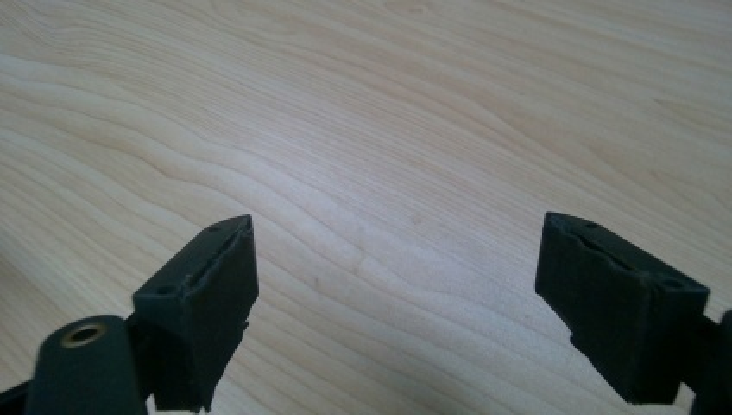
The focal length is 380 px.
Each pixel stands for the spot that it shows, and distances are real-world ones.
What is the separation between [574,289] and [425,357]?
0.250 feet

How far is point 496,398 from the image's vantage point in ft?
0.449

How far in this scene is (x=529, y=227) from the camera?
6.75 inches

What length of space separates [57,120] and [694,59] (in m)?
0.376

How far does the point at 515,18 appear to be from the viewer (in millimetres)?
253

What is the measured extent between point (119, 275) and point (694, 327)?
18.6 cm

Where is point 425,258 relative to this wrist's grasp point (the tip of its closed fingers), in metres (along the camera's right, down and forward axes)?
(0.017, 0.016, 0.052)

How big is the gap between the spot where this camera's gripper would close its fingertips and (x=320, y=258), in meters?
0.061

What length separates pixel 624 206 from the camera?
17.7cm

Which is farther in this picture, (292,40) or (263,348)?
(292,40)

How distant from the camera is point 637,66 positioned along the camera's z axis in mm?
227

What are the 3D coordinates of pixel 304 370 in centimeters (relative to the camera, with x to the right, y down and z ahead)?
(-2.3, 6.1, 14.0)

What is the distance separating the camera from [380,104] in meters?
0.211

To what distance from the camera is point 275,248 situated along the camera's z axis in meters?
0.166

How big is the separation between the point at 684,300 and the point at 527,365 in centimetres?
9.1

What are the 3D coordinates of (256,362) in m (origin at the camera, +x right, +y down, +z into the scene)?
(-0.041, 0.058, 0.141)

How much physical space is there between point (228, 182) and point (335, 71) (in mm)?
95

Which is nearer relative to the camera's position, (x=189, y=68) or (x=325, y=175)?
(x=325, y=175)

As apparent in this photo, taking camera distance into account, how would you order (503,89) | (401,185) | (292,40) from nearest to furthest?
(401,185)
(503,89)
(292,40)

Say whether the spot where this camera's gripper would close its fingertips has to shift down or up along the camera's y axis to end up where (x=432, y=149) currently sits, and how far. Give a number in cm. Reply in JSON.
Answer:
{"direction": "up", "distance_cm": 3.6}

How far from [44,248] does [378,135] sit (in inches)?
6.43

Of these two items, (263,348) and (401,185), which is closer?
(263,348)

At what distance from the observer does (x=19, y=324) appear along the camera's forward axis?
14.8cm

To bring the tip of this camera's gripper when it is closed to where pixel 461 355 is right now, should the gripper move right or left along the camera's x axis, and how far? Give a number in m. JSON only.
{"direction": "right", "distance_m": 0.028}

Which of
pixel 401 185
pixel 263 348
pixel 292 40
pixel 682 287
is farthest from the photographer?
pixel 292 40

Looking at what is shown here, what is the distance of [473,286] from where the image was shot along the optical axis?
158mm

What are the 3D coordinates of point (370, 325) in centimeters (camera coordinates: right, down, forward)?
(0.2, 4.7, 14.9)
